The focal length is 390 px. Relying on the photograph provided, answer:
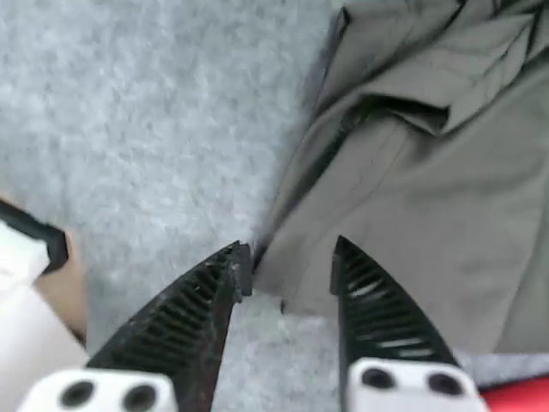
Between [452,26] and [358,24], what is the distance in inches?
1.14

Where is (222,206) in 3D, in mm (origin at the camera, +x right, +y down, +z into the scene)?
(-18, 2, 146)

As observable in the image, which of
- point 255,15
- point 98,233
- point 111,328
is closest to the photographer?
point 255,15

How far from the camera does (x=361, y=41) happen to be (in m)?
0.122

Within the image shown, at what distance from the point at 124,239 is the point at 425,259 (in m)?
0.120

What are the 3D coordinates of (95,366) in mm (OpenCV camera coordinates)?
(-35, 34, 80)

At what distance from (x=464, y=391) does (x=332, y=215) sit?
0.085 m

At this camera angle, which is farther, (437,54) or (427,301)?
(427,301)

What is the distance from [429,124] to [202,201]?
0.084 meters

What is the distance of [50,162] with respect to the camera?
0.434ft

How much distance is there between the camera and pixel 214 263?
11.9cm

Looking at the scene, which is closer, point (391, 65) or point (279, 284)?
point (391, 65)

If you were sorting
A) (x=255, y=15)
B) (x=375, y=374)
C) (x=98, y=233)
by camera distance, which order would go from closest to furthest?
(x=375, y=374), (x=255, y=15), (x=98, y=233)

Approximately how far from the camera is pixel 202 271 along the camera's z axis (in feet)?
0.373

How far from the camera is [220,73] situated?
0.124 m

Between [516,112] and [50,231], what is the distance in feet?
0.566

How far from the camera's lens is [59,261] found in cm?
15.1

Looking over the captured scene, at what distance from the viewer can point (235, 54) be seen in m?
0.122

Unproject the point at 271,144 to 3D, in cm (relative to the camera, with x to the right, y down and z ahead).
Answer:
(0.1, -2.0, 13.6)

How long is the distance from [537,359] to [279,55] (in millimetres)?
192

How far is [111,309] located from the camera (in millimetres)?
164

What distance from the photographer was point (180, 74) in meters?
0.123

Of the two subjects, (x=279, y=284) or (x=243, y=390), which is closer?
(x=279, y=284)
